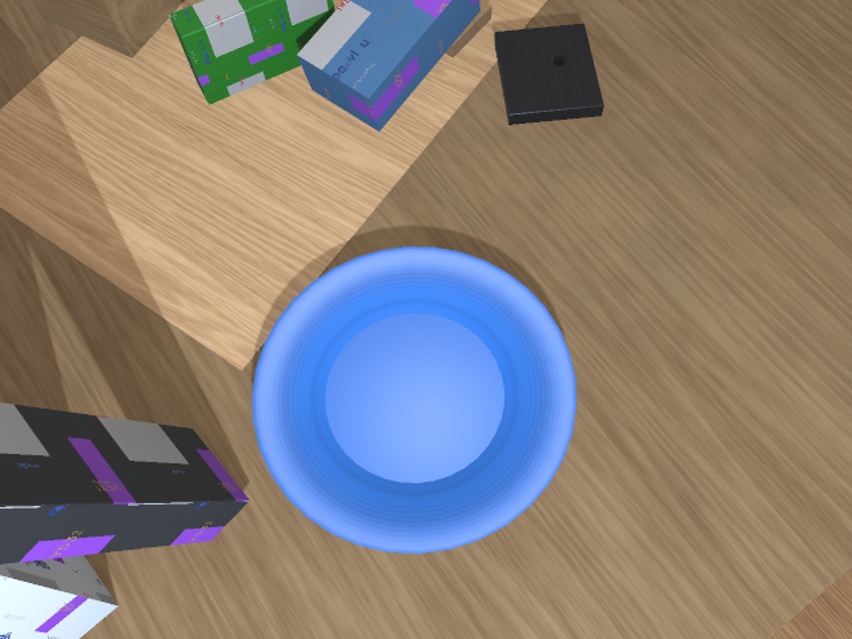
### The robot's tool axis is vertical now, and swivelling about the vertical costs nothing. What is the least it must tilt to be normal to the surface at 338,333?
23°

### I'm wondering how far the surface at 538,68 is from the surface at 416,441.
27.9 centimetres

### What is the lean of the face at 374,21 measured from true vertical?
82°

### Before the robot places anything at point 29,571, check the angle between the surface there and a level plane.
90°

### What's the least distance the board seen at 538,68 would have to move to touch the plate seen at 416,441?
11.4 centimetres

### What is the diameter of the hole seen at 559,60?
0.9 centimetres

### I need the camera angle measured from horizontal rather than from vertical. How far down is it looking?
65°

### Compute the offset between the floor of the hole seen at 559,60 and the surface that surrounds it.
0.9 centimetres

